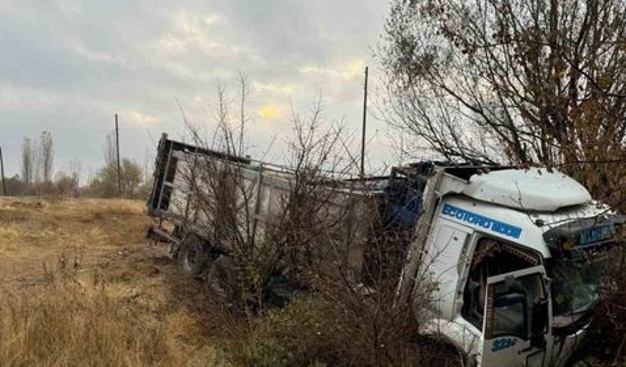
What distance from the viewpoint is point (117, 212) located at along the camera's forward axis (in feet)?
71.6

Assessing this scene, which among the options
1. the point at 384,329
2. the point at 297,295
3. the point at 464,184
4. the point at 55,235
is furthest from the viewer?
the point at 55,235

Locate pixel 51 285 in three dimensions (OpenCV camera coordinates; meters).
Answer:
(-3.50, 1.36, 7.93)

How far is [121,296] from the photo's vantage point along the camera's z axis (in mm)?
9390

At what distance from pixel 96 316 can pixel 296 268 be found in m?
3.32

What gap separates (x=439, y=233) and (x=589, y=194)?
6.82 ft

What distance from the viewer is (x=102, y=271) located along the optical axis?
1147cm

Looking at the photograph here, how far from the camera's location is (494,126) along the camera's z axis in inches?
528

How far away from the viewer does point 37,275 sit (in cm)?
1151

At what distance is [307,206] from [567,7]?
7547 millimetres

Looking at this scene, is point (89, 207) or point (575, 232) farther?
point (89, 207)

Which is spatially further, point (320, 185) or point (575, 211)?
point (320, 185)

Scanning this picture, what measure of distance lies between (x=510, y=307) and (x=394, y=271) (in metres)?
1.46

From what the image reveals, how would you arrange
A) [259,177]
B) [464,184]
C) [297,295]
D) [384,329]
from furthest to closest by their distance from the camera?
[259,177]
[297,295]
[464,184]
[384,329]

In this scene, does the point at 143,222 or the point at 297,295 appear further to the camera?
the point at 143,222

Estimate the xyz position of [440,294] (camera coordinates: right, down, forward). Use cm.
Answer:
(143, 124, 673)

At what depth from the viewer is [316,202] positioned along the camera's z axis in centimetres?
917

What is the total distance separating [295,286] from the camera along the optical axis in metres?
9.20

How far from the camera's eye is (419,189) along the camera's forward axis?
7.68 meters

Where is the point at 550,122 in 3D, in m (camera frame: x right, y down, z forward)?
(3.26, -0.84, 8.26)

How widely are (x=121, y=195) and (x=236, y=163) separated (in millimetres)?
25741

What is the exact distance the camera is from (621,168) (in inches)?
195

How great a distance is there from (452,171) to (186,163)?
5616 millimetres
